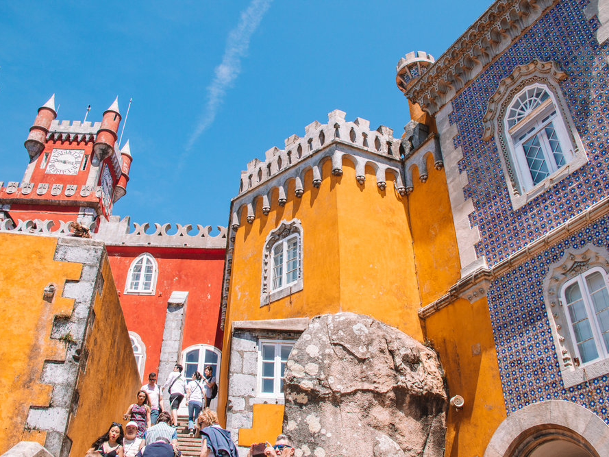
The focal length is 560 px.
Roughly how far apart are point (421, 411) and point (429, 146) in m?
5.96

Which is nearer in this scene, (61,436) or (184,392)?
(61,436)

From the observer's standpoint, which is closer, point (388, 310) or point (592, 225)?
point (592, 225)

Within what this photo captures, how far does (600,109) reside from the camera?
8.92 m

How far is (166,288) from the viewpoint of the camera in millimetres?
18990

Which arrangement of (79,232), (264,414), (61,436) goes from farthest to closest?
(264,414)
(79,232)
(61,436)

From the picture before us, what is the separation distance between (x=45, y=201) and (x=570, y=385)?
23.6 metres

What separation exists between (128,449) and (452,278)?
21.5ft

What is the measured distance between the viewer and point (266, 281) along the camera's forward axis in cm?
1300

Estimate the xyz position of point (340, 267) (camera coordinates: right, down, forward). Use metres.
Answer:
(0.72, 0.79, 11.33)

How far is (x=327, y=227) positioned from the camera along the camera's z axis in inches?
477

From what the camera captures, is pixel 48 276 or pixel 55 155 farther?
pixel 55 155

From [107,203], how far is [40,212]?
12.9 feet

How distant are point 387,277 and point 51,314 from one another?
6.47 meters

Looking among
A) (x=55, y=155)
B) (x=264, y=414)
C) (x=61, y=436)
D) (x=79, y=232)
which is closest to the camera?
(x=61, y=436)

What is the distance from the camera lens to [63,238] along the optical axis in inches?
342

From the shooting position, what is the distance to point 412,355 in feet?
33.8

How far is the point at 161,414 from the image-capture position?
26.1 ft

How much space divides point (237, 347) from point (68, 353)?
3868mm

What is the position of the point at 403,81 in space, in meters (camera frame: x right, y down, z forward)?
(2.97, -4.43, 16.82)

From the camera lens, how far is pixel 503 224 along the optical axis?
10.1m

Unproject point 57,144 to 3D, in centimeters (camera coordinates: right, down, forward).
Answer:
(-1295, -439, 2959)

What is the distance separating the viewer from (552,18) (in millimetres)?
10342
